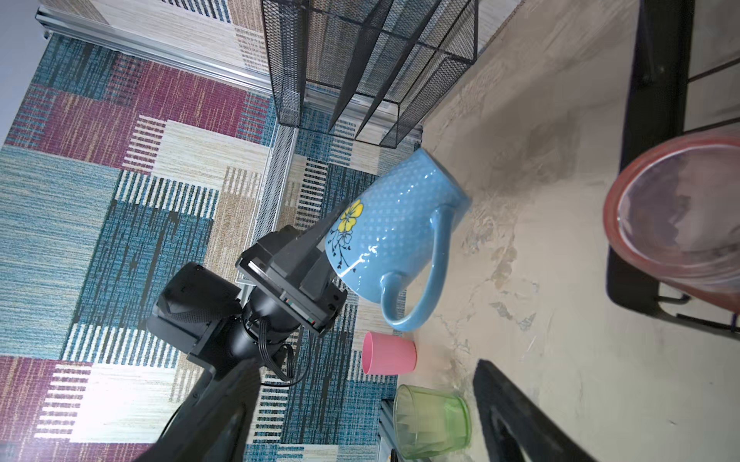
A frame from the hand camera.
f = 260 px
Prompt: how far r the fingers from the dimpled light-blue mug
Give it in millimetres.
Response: about 78 millimetres

